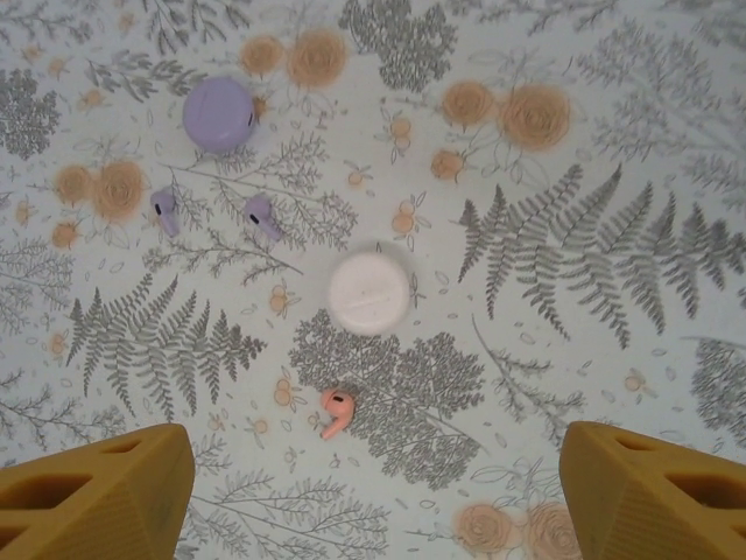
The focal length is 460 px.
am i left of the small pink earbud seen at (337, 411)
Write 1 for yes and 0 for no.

0

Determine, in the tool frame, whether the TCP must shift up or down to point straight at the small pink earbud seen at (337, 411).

Down.

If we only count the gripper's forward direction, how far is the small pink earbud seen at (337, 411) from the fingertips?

Approx. 139 mm.

